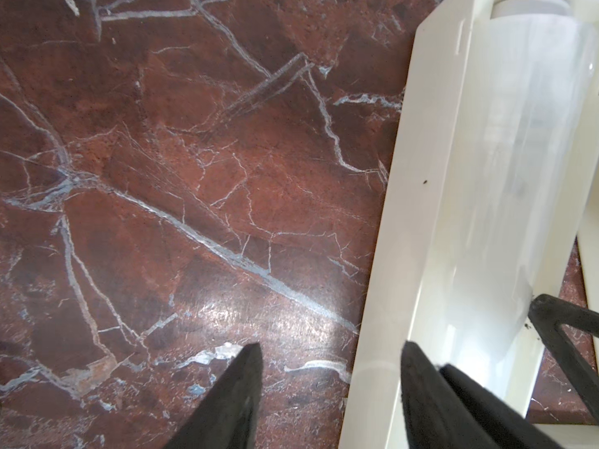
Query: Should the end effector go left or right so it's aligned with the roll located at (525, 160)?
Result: right
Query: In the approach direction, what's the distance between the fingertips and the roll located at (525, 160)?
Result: about 0.066 m
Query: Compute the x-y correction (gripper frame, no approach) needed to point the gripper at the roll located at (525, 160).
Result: right: 0.095 m, up: 0.044 m
